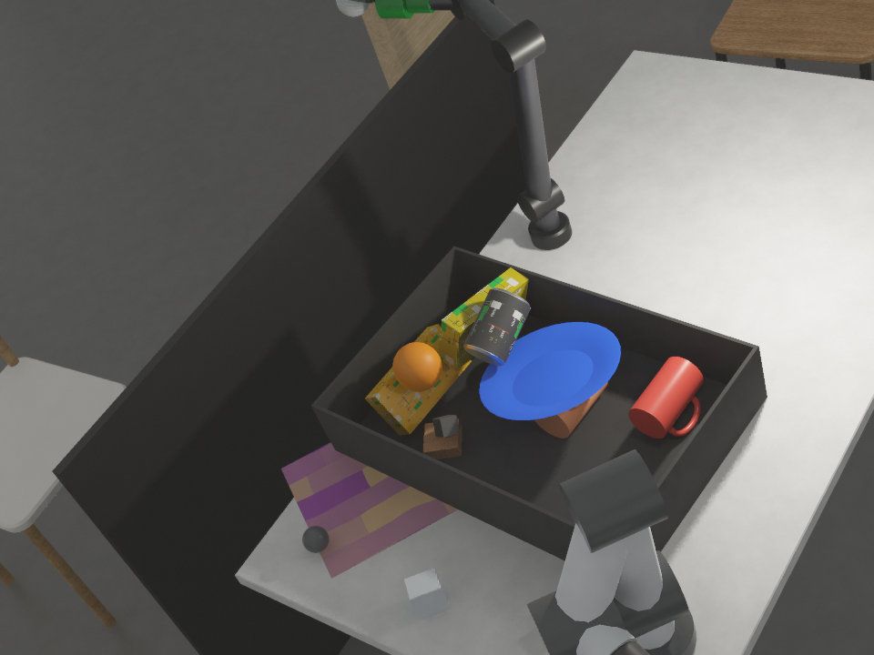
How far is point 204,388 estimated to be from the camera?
2.447m

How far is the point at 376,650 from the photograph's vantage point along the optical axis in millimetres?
2994

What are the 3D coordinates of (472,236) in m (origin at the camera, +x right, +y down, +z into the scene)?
(0.082, -0.214, 3.062)

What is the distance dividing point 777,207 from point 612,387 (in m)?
0.480

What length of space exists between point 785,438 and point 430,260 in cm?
115.3

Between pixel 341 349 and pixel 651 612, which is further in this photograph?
pixel 341 349

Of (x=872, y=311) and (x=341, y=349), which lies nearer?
(x=872, y=311)

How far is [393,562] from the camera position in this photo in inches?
79.92

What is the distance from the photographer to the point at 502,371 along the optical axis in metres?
2.138

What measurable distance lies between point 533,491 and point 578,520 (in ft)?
1.753

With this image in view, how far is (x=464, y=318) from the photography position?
214.2 centimetres

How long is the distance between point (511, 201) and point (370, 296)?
54.3 cm

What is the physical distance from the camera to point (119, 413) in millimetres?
2287

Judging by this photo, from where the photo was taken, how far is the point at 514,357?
84.83 inches

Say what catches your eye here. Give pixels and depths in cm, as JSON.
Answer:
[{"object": "ball", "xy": [315, 539], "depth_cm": 205.5}, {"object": "mug", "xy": [668, 399], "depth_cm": 198.1}]

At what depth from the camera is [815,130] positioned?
2.436m

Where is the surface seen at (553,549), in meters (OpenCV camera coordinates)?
(0.172, 0.331, 1.940)

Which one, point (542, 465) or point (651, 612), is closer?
point (651, 612)
